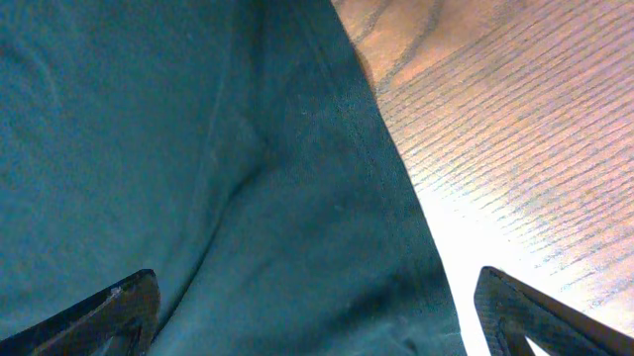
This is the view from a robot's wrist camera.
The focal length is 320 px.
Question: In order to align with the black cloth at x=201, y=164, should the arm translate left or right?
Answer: left

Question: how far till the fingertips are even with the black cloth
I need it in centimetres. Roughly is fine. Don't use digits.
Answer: eleven centimetres

